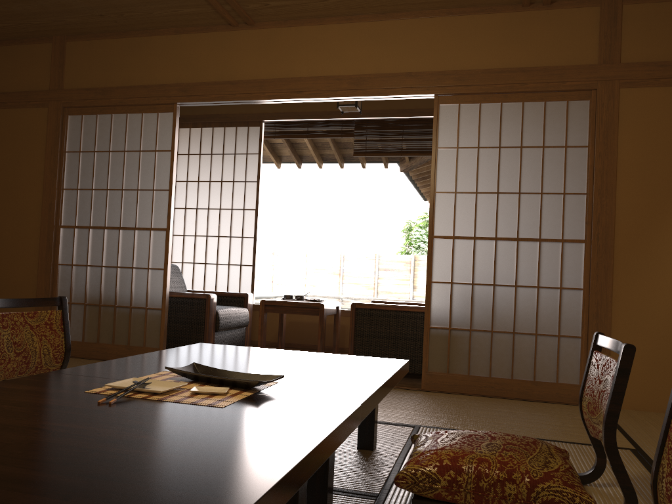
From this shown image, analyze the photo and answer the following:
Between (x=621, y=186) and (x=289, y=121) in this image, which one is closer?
(x=621, y=186)

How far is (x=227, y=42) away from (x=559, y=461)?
3585 millimetres

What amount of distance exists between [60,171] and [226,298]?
173 cm

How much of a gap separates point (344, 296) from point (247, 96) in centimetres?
736

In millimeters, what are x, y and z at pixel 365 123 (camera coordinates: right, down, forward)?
(288, -1386, 5738)

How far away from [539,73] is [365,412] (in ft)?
9.36

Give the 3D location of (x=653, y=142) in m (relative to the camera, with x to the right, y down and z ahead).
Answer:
(1.91, -0.73, 3.49)

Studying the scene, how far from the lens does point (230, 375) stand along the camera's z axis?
1780mm

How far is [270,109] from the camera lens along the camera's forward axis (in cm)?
592

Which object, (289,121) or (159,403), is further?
(289,121)

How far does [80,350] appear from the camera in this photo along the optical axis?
4450mm

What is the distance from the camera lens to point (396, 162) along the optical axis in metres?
7.41

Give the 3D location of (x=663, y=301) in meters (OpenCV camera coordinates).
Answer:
(1.94, 0.22, 3.44)

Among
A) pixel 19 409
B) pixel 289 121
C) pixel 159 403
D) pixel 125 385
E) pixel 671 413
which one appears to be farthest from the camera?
pixel 289 121

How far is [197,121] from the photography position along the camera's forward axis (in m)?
6.11

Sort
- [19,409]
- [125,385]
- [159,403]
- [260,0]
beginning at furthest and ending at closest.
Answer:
1. [260,0]
2. [125,385]
3. [159,403]
4. [19,409]

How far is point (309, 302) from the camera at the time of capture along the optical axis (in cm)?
456

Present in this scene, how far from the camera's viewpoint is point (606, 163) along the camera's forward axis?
354 centimetres

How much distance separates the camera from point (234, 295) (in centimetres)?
531

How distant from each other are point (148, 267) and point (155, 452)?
347 cm

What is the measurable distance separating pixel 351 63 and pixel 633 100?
180cm

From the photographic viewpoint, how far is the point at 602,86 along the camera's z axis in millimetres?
3559
